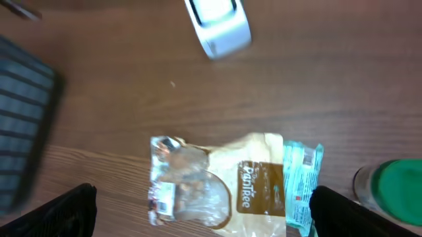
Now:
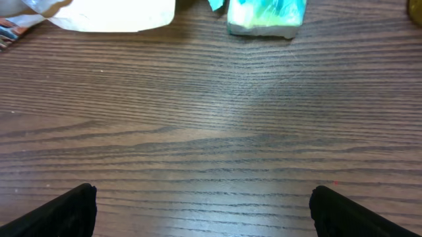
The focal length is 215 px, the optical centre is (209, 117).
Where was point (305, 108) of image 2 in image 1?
out of view
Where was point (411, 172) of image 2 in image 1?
out of view
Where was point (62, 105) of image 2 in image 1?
out of view
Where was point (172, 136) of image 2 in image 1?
out of view
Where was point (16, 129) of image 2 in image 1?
out of view
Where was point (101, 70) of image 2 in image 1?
out of view
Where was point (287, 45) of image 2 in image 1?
out of view
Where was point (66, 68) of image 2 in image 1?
out of view
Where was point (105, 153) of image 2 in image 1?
out of view
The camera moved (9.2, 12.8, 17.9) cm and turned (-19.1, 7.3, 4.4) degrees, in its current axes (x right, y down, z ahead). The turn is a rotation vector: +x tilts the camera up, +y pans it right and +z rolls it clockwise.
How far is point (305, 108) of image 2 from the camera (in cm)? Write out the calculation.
Match in image 1: out of view, so can't triangulate
Depth by eye ≈ 16.4 cm
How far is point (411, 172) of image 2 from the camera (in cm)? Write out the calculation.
Match in image 1: out of view, so can't triangulate
Depth by eye ≈ 15.2 cm
